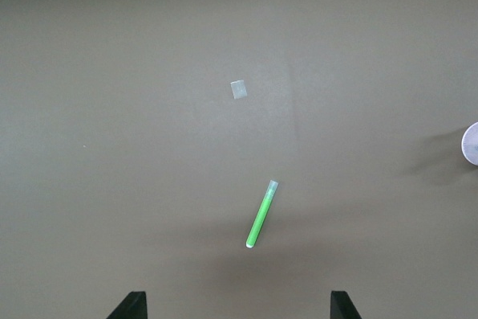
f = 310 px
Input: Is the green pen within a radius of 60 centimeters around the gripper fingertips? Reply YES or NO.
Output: YES.
